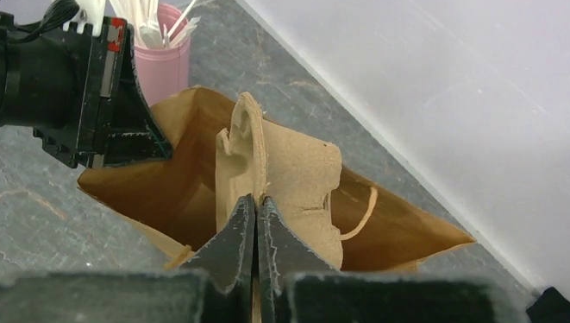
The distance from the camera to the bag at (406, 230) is 0.344 m.
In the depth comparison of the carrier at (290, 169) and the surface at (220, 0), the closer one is the carrier at (290, 169).
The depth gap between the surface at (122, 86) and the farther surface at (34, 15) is 0.393 m.
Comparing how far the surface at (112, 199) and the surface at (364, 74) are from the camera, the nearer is the surface at (112, 199).
